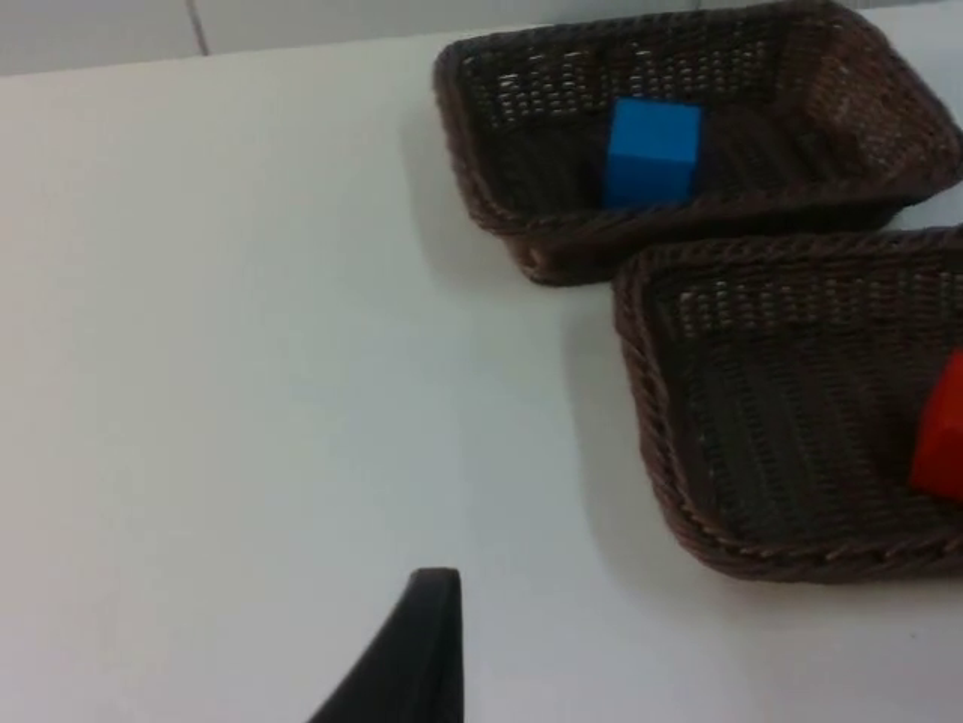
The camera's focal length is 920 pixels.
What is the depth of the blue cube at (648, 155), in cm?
51.7
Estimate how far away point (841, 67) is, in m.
0.61
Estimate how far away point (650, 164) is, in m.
0.53
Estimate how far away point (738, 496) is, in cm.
44.5
